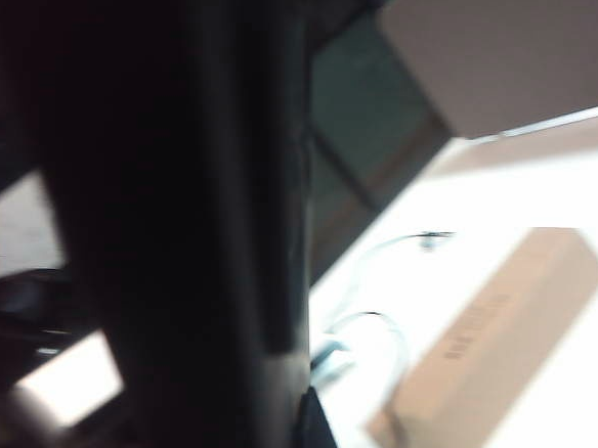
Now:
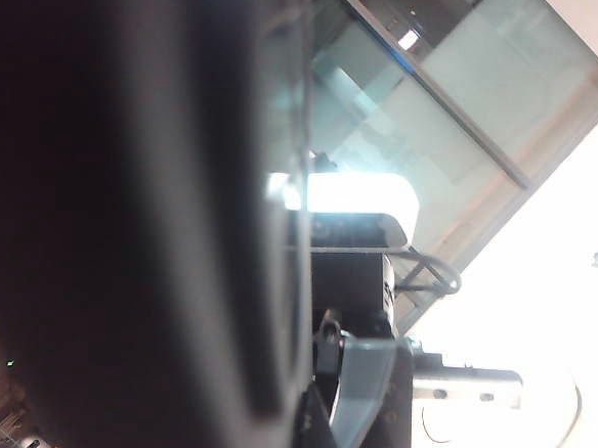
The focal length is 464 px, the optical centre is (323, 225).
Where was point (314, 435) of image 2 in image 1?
on the gripper
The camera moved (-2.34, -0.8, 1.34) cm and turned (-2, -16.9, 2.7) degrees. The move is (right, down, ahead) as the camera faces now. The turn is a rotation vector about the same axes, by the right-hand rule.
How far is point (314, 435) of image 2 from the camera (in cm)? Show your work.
Match in image 1: it moves with the camera, so can't triangulate
Estimated depth ≈ 8.2 cm
